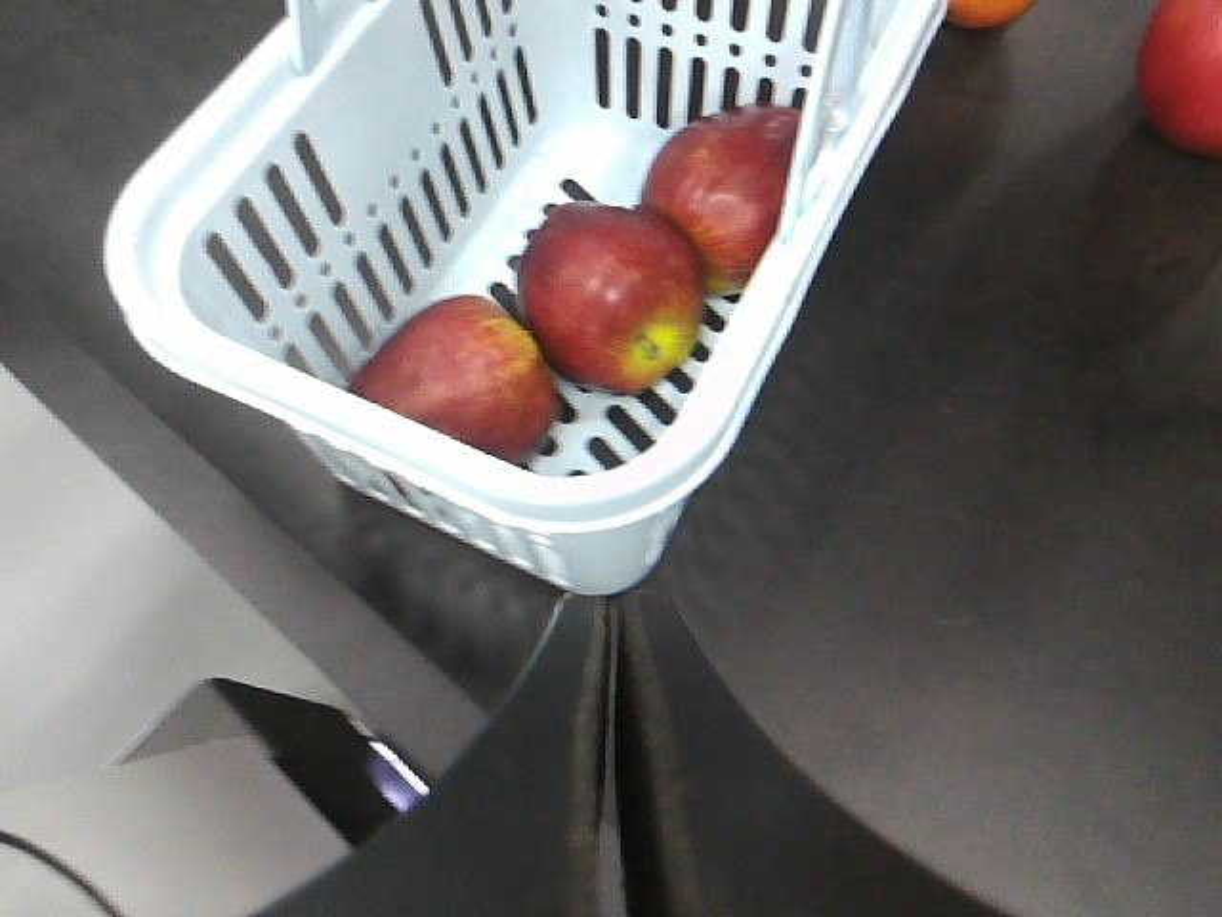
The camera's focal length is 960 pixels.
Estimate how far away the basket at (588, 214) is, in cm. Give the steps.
Physical span ≈ 19.5 cm
Opposite edges: (255, 50), (795, 317)
Span in pixels = √((795 - 255)² + (317 - 50)²) = 602 px
Depth = focal length × physical span / span in pixels = 960 × 19.5 / 602 = 31.1 cm
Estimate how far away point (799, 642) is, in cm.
34.6
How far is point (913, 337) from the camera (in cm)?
40.7
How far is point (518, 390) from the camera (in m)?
0.355
